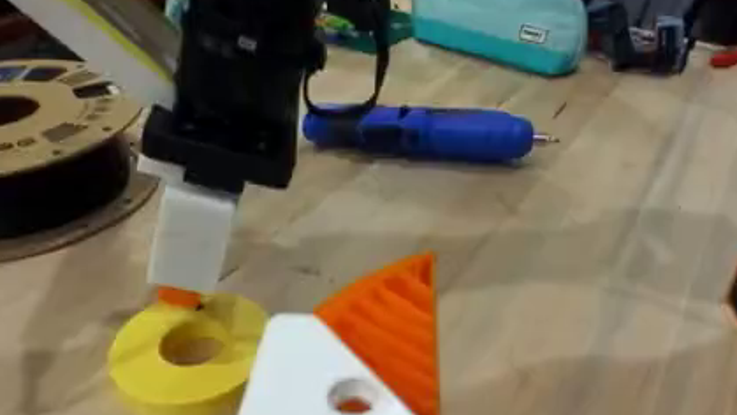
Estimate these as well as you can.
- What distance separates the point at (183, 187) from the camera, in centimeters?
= 31.3
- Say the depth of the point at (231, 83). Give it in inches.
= 11.5
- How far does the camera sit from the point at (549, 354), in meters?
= 0.379
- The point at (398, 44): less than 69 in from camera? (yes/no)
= Yes
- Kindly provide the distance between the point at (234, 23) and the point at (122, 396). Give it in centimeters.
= 21.1
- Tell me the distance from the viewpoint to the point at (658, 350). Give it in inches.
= 14.9
